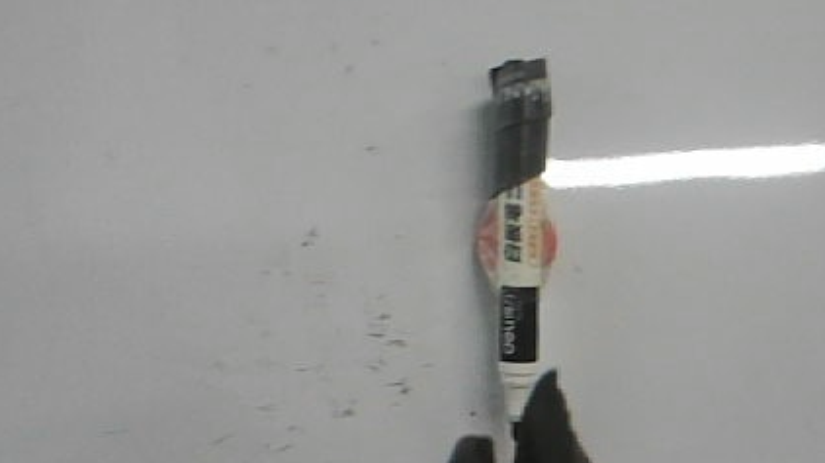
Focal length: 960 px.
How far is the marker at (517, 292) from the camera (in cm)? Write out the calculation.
Actual size ≈ 12.9 cm
Opposite edges: (517, 61), (517, 422)
Size in pixels = 422 − 61 = 361 px
Distance from the camera = focal length × actual size / size in pixels = 960 × 12.9 / 361 = 34.3 cm
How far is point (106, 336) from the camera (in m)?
0.36
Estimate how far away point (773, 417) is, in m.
0.38
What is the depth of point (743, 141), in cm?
36.5
